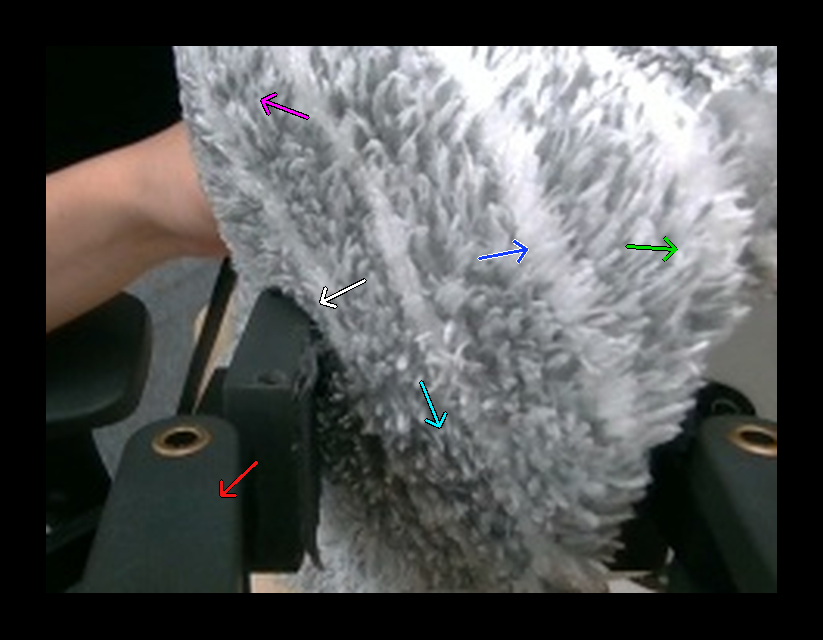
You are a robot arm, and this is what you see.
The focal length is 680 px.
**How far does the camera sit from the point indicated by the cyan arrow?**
roughly 0.082 meters

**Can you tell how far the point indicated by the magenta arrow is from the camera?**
roughly 0.078 meters

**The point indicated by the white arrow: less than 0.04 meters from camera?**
no

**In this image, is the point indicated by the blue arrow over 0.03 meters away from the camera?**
yes

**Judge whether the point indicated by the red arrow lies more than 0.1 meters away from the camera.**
no

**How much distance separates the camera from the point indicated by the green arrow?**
roughly 0.069 meters

